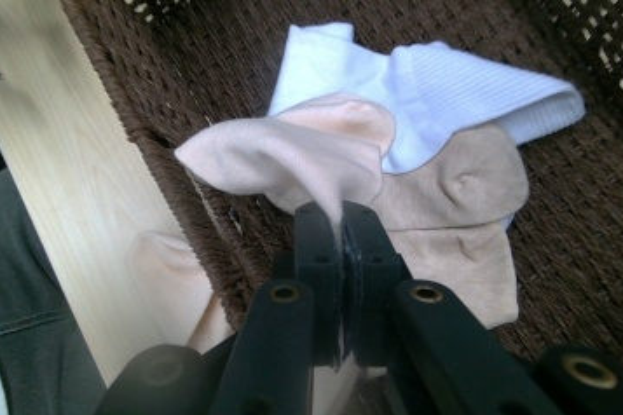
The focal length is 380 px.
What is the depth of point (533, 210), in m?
0.242
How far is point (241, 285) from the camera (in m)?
0.173
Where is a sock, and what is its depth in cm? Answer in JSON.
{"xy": [445, 91], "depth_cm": 23.8}
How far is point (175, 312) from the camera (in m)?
0.280
